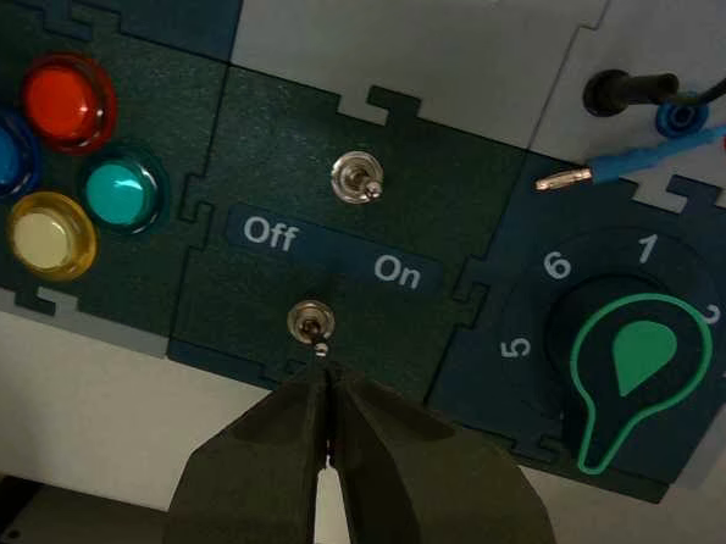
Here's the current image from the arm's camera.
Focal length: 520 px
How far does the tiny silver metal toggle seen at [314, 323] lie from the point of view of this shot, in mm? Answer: 187 millimetres
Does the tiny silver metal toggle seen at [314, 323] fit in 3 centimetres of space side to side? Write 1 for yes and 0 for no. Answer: 1
